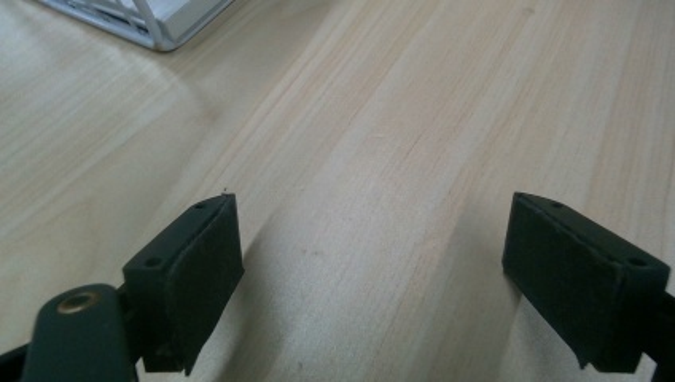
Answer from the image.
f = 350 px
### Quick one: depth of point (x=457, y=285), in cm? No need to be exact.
11 centimeters

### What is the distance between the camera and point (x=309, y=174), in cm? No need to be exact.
13 centimeters

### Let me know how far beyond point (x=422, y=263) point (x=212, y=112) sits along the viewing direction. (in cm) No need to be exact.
3 centimeters

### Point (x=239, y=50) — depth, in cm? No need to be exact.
16 centimeters

